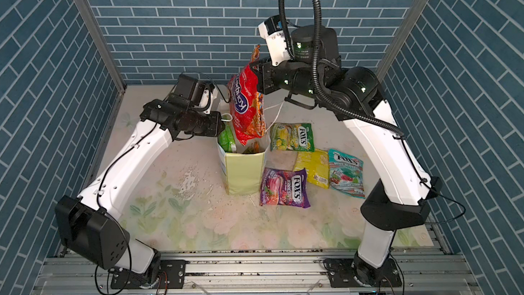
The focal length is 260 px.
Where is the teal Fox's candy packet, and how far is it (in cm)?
(347, 178), 89.5 cm
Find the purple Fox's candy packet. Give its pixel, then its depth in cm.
(278, 187), 88.0 cm
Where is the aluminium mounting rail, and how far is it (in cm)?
(217, 286), 74.5 cm
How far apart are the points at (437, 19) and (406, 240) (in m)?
0.722
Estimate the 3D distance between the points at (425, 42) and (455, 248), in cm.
67.8
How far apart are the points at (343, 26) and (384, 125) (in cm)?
73.4
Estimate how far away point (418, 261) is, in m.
0.791
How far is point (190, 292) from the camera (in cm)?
73.0
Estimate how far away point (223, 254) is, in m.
0.818
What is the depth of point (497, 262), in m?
0.679
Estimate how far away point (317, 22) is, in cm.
38.1
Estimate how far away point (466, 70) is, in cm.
77.1
